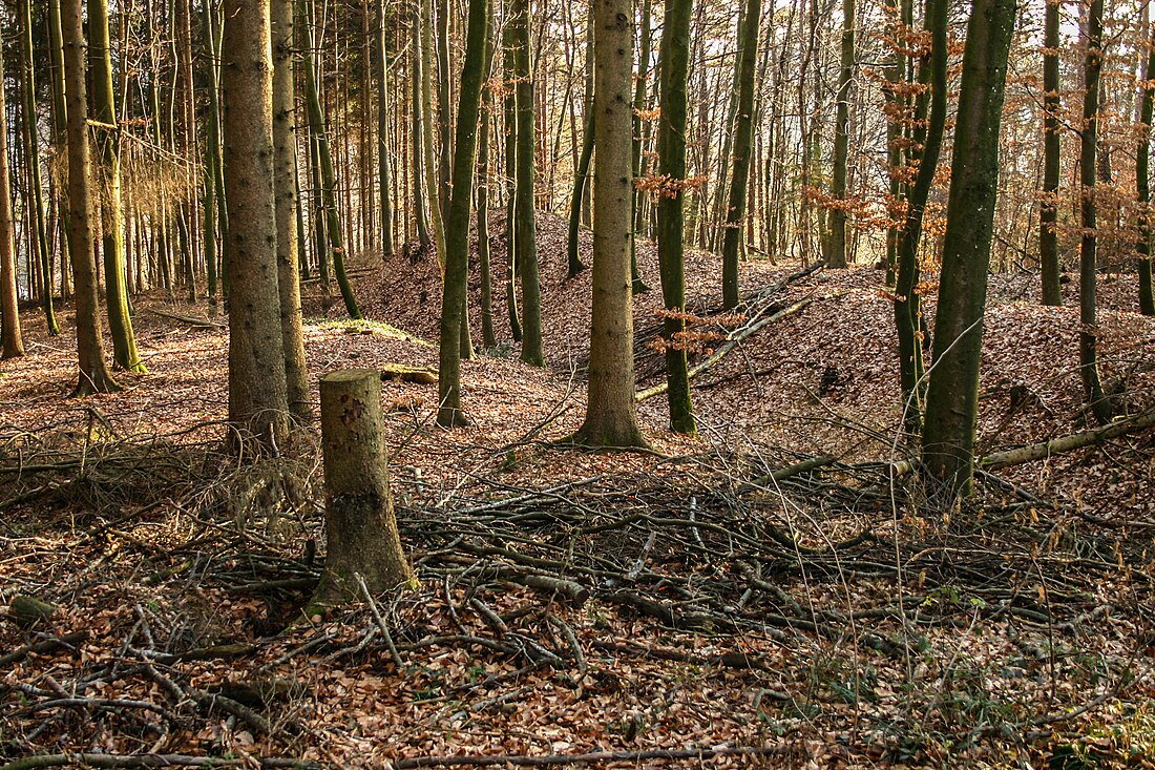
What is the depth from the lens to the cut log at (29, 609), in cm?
442.6
